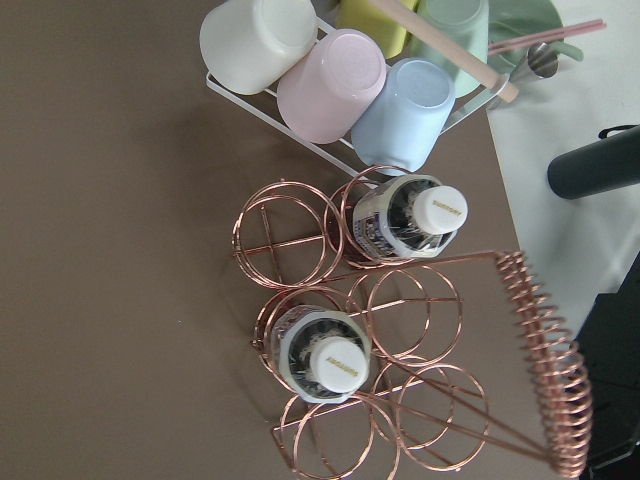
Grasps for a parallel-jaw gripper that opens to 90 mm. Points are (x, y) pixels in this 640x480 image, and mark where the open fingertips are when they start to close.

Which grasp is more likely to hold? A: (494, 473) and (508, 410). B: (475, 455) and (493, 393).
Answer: B

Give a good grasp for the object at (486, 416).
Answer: [[459, 441], [474, 394]]

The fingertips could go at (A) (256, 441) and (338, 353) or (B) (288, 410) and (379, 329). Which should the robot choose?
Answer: B

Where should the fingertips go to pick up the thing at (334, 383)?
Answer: [[295, 410], [369, 323]]

